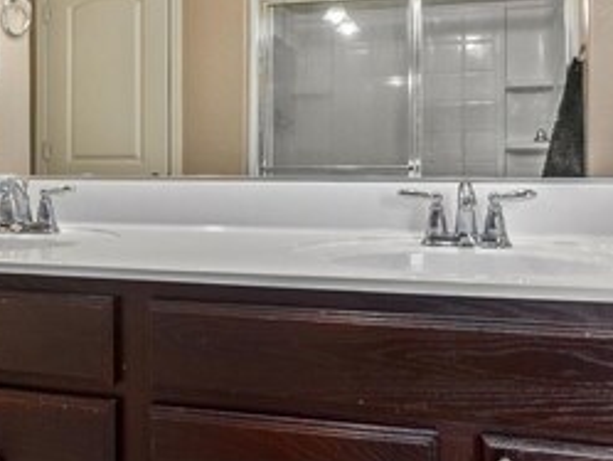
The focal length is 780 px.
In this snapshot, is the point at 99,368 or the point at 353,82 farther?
the point at 353,82

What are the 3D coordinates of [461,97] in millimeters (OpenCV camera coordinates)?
(292, -258, 1530)

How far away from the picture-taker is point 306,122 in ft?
5.19

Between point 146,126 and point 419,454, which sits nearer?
point 419,454

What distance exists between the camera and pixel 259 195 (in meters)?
1.61

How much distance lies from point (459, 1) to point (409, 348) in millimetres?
823

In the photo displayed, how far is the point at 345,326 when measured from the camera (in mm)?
1011

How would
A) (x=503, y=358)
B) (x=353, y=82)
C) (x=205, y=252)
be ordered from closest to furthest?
1. (x=503, y=358)
2. (x=205, y=252)
3. (x=353, y=82)

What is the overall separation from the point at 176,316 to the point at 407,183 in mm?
647

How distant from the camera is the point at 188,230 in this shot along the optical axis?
63.5 inches

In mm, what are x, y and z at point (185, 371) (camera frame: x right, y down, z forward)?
(-166, 188, 1065)

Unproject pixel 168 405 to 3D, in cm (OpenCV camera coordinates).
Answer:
(-19, 24, 107)

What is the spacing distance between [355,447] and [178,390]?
246mm

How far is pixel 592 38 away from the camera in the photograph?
1.53 m

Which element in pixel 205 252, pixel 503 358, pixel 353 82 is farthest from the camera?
pixel 353 82

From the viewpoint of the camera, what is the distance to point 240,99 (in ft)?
5.29

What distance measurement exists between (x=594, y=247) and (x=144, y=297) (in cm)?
78

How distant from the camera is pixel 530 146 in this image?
1.53m

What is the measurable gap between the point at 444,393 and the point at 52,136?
115 cm

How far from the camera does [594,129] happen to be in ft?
5.00

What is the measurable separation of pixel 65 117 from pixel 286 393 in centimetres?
100

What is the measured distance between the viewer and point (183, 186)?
1.66 metres

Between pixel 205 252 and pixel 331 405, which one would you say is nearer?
pixel 331 405
